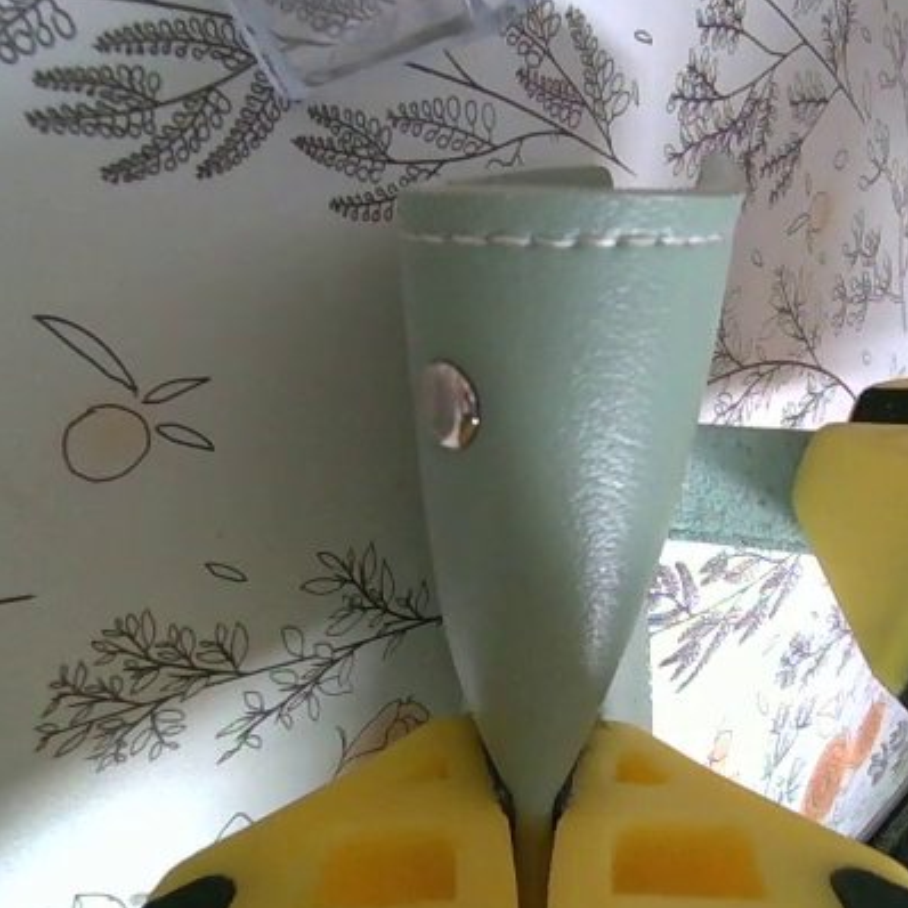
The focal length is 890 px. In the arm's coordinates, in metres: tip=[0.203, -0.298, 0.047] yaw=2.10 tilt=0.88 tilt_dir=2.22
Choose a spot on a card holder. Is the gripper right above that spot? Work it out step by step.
Card holder: at (564, 471)
Going straight down, the gripper lands at: (323, 657)
Offset right in the image ~ -0.008 m (measured in the arm's xy plane; from this camera angle, the point appears right of the landing spot)
Offset up in the image ~ 0.040 m
Image right, in the arm's axes = (cos(yaw), sin(yaw)) = (cos(2.10), sin(2.10)) = (-0.505, 0.863)
Image up, in the arm's axes = (-sin(yaw), cos(yaw)) = (-0.863, -0.505)
Move = offset right * image right + offset up * image up = -0.008 * (-0.505, 0.863) + 0.040 * (-0.863, -0.505) = (-0.030, -0.027) m
New position = tip + move = (0.203, -0.298) + (-0.030, -0.027) = (0.173, -0.325) m
Distance to move = sqrt((-0.030)**2 + (-0.027)**2) = 0.040 m
Lined up (within 0.02 m)? 0.040 >= 0.02, so no
